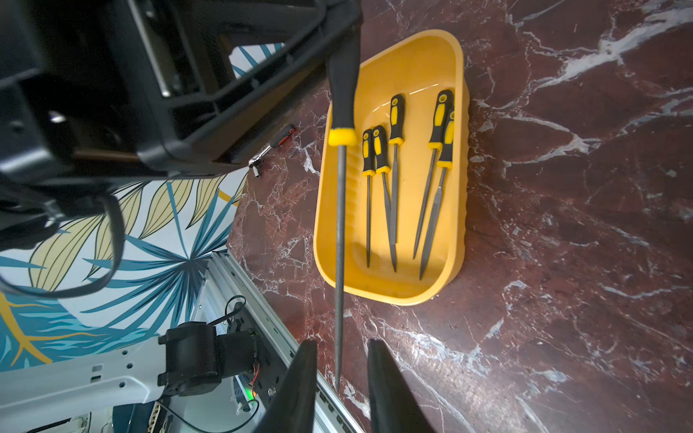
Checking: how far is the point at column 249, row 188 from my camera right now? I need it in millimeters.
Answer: 581
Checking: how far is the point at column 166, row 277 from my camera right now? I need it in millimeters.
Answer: 612
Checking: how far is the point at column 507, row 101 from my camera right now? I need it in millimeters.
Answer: 238
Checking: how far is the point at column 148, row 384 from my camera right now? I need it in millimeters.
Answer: 296
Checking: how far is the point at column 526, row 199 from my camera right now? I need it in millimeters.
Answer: 215
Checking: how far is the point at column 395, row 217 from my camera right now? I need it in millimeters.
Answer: 293
